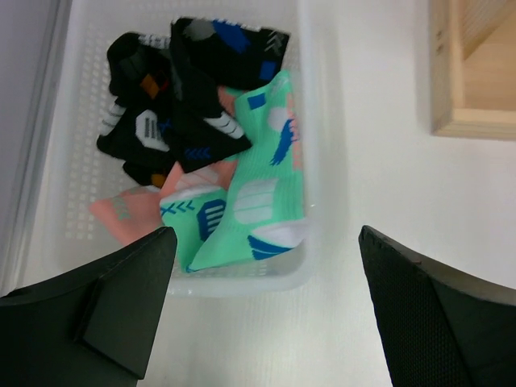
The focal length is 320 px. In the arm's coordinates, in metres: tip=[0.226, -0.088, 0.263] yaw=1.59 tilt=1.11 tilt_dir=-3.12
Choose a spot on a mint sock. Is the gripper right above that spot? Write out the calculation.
Mint sock: pixel (262, 225)
Where the gripper would land: (267, 251)
Error right in the image ≈ -0.005 m
Error up in the image ≈ 0.022 m
Image right, in the arm's axes = (cos(yaw), sin(yaw)) = (cos(1.59), sin(1.59)) = (-0.019, 1.000)
Image up, in the arm's axes = (-sin(yaw), cos(yaw)) = (-1.000, -0.019)
Move = error right · image right + error up · image up = -0.005 · (-0.019, 1.000) + 0.022 · (-1.000, -0.019) = (-0.022, -0.005) m
Target = tip + move = (0.226, -0.088) + (-0.022, -0.005) = (0.204, -0.093) m
Length of the move = √((-0.022)² + (-0.005)²) = 0.023 m
Lined up (within 0.02 m)? 0.023 ≥ 0.02, so no
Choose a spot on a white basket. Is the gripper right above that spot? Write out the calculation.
White basket: pixel (67, 238)
Where the gripper would land: (267, 251)
Error right in the image ≈ -0.201 m
Error up in the image ≈ 0.013 m
Image right, in the arm's axes = (cos(yaw), sin(yaw)) = (cos(1.59), sin(1.59)) = (-0.019, 1.000)
Image up, in the arm's axes = (-sin(yaw), cos(yaw)) = (-1.000, -0.019)
Move = error right · image right + error up · image up = -0.201 · (-0.019, 1.000) + 0.013 · (-1.000, -0.019) = (-0.009, -0.201) m
Target = tip + move = (0.226, -0.088) + (-0.009, -0.201) = (0.217, -0.289) m
Length of the move = √((-0.009)² + (-0.201)²) = 0.201 m
Lined up (within 0.02 m)? 0.201 ≥ 0.02, so no
